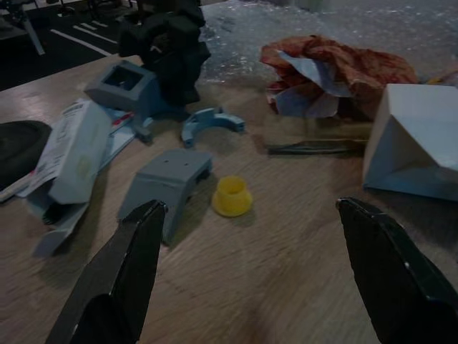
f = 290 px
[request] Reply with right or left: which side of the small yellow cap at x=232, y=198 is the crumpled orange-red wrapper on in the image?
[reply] Right.
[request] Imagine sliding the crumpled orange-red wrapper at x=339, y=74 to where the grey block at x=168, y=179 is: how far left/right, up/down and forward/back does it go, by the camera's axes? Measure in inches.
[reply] Left by 5.6 inches, down by 3.6 inches, back by 1.7 inches.
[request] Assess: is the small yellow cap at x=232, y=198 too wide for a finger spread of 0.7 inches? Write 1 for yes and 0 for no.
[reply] 1
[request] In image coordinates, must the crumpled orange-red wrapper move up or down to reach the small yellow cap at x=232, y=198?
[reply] Down.
